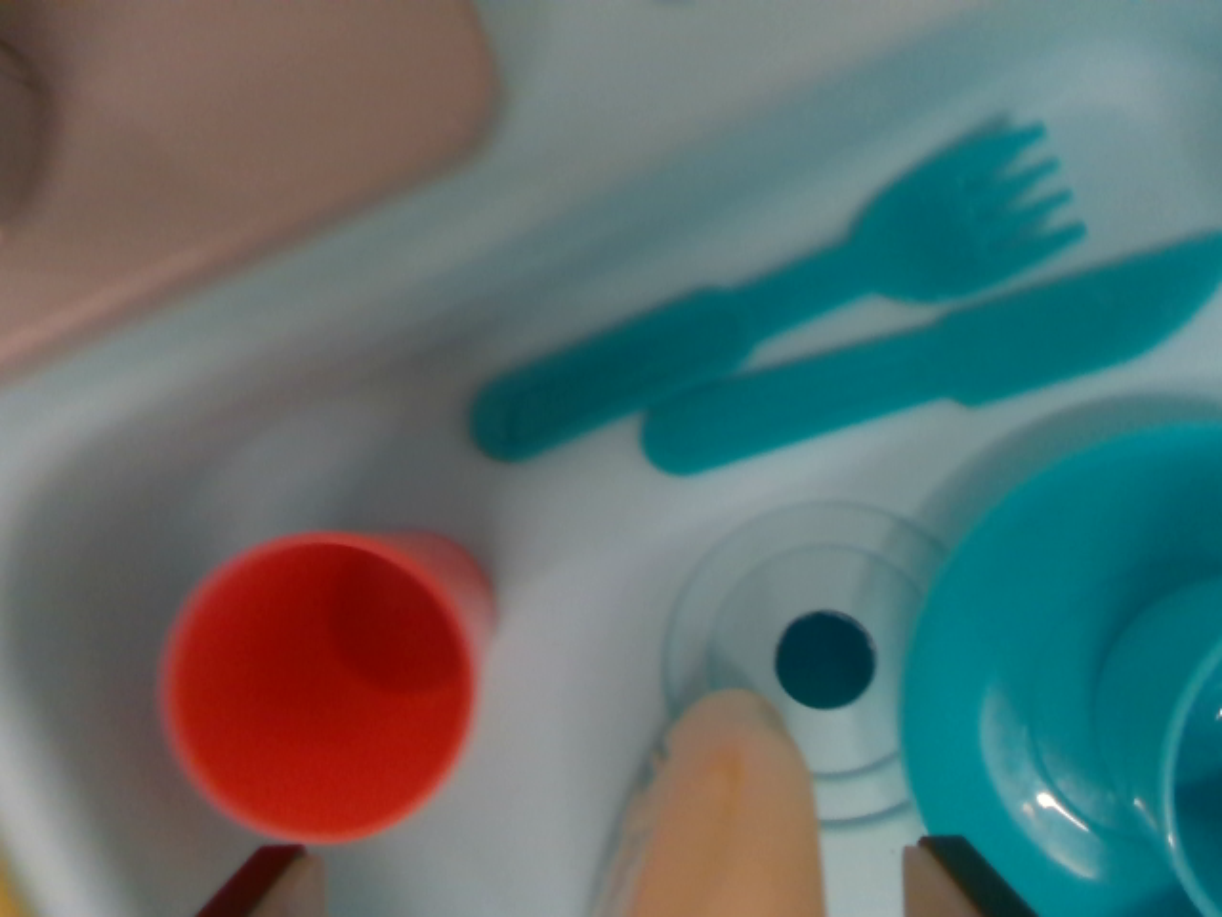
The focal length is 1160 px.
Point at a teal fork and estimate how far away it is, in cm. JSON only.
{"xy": [957, 224], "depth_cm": 19.9}
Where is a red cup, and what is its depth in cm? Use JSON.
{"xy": [319, 667], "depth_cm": 19.6}
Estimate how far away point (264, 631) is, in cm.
17.7
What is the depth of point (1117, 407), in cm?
20.5
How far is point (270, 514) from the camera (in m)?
0.203
